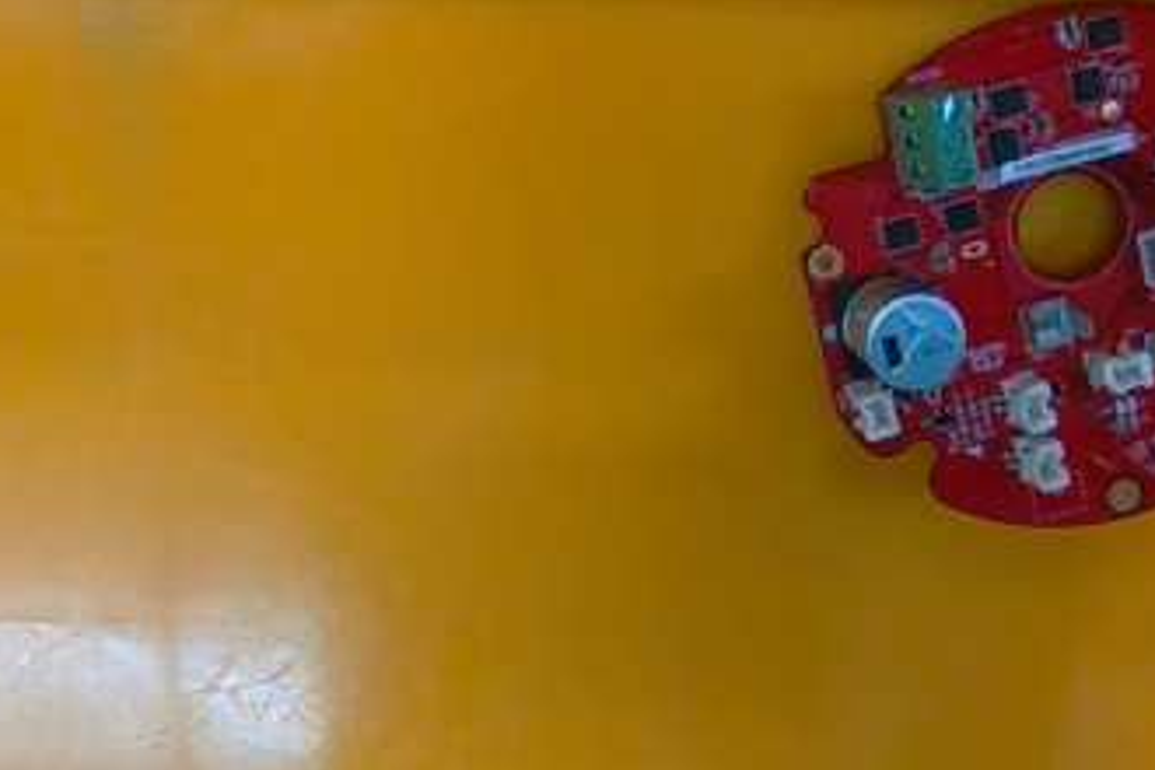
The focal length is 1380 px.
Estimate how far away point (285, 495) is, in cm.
25.4
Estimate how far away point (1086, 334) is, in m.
0.235
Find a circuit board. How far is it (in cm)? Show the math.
Pixel: (925, 292)
Endpoints: (1058, 12), (1058, 523)
Apparent size = 523 - 12 = 511 px
True size ≈ 8.9 cm
Distance = focal length * true size / apparent size = 1380 * 8.9 / 511 = 24.0 cm
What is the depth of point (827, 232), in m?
0.233
